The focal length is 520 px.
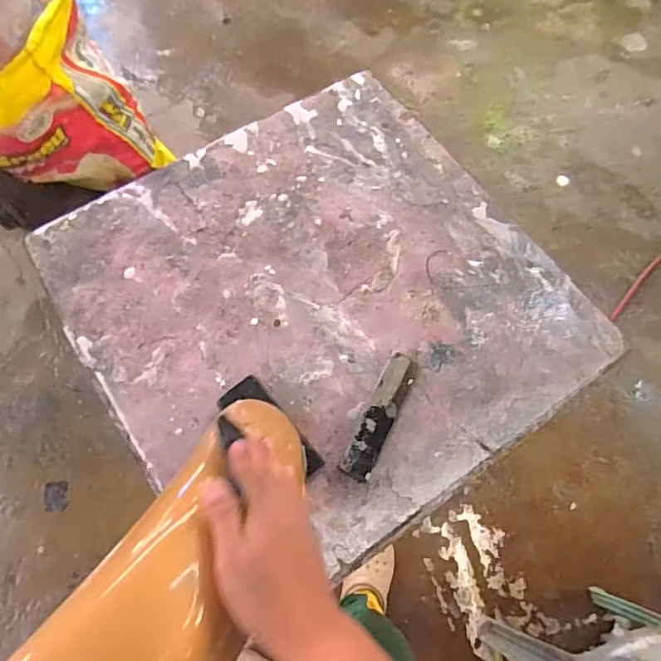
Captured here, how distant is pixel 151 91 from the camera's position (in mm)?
1751

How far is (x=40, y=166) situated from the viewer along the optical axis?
1.274m

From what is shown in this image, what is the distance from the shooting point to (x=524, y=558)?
124.3 cm

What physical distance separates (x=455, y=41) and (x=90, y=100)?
4.299 feet

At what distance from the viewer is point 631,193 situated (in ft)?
5.345

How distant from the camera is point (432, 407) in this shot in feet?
2.101

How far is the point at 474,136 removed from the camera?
5.621 ft

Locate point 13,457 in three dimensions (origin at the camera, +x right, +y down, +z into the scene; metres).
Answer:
(-0.774, 0.311, 1.272)

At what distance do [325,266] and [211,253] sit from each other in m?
0.159

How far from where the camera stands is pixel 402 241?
73.1 cm

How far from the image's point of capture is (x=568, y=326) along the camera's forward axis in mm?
687

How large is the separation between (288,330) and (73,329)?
0.277 meters

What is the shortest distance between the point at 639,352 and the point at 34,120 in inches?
64.12

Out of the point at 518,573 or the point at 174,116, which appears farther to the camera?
the point at 174,116

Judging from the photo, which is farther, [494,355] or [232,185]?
[232,185]

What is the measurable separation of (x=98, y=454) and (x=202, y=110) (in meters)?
1.112

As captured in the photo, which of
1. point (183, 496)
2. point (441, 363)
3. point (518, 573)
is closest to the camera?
point (183, 496)

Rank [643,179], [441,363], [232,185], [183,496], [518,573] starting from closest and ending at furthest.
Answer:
[183,496], [441,363], [232,185], [518,573], [643,179]

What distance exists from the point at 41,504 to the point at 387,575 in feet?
2.742

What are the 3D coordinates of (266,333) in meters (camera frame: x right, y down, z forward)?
(-0.082, 0.004, 0.673)

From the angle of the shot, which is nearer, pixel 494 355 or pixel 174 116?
pixel 494 355

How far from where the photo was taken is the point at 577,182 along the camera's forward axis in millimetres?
1649

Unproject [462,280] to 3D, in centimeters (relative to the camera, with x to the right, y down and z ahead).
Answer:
(18.0, -6.8, 70.8)
